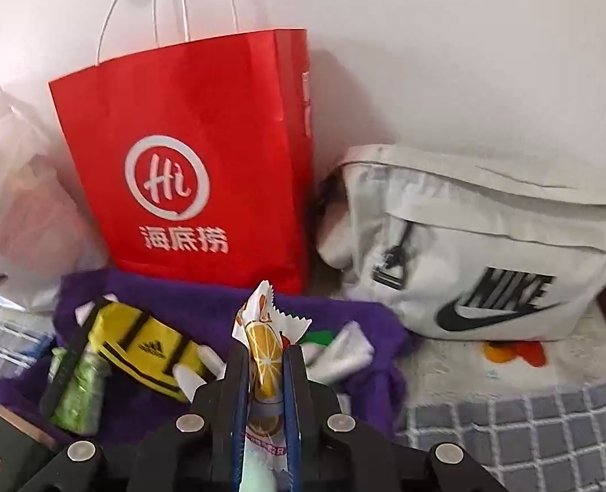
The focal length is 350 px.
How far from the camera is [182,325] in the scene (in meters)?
0.344

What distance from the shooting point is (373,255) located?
322 millimetres

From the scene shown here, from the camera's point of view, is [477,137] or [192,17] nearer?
[192,17]

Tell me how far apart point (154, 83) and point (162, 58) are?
0.023 meters

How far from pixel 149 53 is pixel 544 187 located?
0.356 m

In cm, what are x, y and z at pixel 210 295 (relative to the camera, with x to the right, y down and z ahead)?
(-9.4, 5.1, 34.8)

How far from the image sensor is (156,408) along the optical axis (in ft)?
0.874

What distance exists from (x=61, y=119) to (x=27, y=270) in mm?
177

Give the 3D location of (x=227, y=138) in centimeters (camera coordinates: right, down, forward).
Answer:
(-5.8, -8.7, 26.7)

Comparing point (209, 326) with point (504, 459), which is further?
point (209, 326)

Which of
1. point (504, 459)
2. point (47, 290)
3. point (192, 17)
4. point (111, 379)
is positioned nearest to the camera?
point (504, 459)

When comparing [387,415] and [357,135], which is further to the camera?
[357,135]

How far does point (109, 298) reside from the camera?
13.10 inches

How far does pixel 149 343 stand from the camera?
0.958 feet

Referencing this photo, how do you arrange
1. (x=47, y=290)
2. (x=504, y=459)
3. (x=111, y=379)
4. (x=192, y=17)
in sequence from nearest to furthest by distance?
(x=504, y=459)
(x=111, y=379)
(x=192, y=17)
(x=47, y=290)

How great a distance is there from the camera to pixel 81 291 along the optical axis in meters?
0.340

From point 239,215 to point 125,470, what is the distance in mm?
260

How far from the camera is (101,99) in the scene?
254 mm

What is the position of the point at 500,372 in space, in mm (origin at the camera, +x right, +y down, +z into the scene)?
(199, 121, 293)

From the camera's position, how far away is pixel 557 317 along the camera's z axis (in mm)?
289

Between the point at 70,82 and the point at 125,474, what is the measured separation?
32.5cm

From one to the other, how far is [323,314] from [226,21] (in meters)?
0.321

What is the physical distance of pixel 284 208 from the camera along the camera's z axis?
0.301 m
